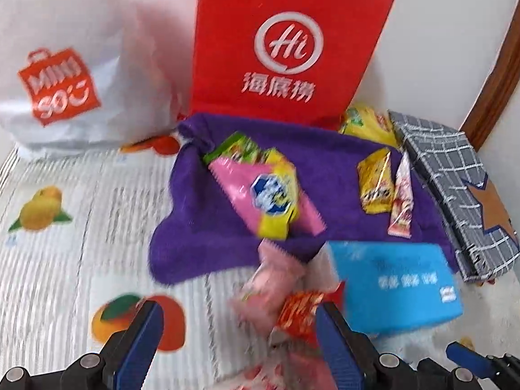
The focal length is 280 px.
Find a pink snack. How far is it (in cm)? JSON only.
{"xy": [257, 304], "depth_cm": 21.5}
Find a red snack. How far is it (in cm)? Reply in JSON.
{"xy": [295, 322], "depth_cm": 19.9}
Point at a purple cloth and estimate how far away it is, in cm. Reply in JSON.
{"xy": [202, 237], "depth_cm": 23.3}
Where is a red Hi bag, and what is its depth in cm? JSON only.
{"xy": [288, 31], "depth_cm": 26.1}
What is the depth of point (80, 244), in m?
0.246
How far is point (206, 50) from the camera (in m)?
0.277
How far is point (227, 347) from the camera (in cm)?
21.7
